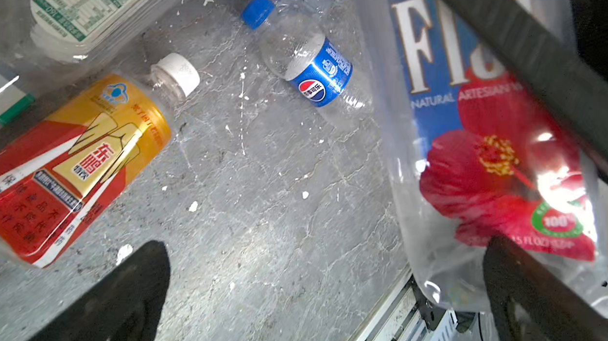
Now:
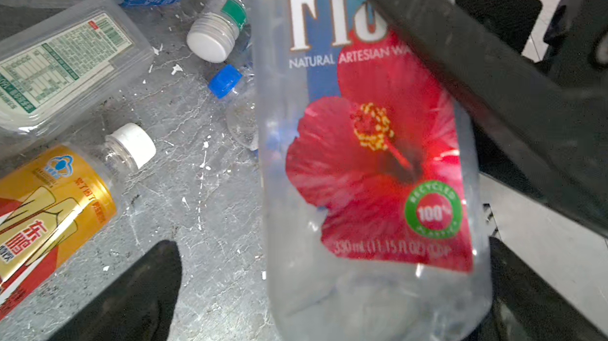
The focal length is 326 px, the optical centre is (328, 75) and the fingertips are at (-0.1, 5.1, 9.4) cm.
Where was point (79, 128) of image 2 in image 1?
[123, 60]
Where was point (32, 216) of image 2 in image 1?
[98, 139]
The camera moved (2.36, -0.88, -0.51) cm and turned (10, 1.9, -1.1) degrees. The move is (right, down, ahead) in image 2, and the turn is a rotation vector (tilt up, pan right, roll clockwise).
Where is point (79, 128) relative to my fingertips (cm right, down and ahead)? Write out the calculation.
Same point in image 1: (123, 60)
Lens distortion: small
With the camera's turn undone = (123, 60) rotated by (-10, -1.9, 1.1) degrees = (106, 113)
Parallax in x = 106 − 79 = 27 px
Pixels from centre = 106 − 328 = -222 px
Depth = (focal length × move right − pixels from centre × move ahead) / parallax = (326 × 2.36 − (-222) × (-0.51)) / 27 = (769.36 − 113.22) / 27 = 656.14 / 27 = 24.3 cm
Right of the camera ≈ -18.6 cm
Down from the camera ≈ 3.7 cm
Offset = (right, down, depth) − fingertips = (-18.6, 3.7, 24.3) − (-0.1, 5.1, 9.4) = (-18.5, -1.4, 14.9) cm
Is that point where the fingertips would close? no
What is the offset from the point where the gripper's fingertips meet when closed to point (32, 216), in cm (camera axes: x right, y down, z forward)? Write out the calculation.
Same point in image 1: (98, 139)
Lens distortion: small
With the camera's turn undone = (98, 139) rotated by (-10, -1.9, 1.1) degrees = (67, 198)
Parallax in x = 67 − 32 = 35 px
Pixels from centre = 67 − 328 = -261 px
Depth = (focal length × move right − pixels from centre × move ahead) / parallax = (326 × 2.36 − (-261) × (-0.51)) / 35 = (769.36 − 133.11) / 35 = 636.25 / 35 = 18.2 cm
Right of the camera ≈ -16.6 cm
Down from the camera ≈ 7.4 cm
Offset = (right, down, depth) − fingertips = (-16.6, 7.4, 18.2) − (-0.1, 5.1, 9.4) = (-16.5, 2.3, 8.8) cm
Is that point where the fingertips would close? no
